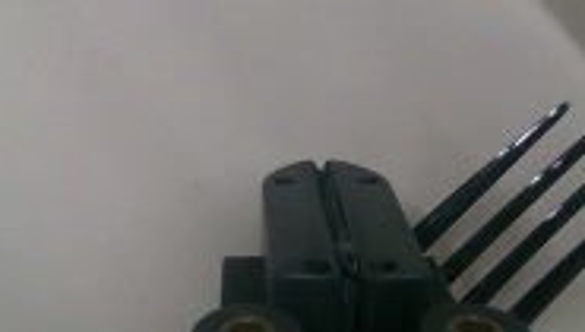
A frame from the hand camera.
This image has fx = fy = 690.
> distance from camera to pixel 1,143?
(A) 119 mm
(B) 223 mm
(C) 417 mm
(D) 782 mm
A
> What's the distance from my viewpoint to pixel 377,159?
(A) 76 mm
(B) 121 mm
B
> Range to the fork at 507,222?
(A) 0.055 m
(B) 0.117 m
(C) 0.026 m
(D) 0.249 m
B
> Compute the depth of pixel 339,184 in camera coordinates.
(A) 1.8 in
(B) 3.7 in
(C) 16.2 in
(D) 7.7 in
B
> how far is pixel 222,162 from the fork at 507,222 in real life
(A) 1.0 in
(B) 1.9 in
B
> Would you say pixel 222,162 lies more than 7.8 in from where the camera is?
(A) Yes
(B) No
B
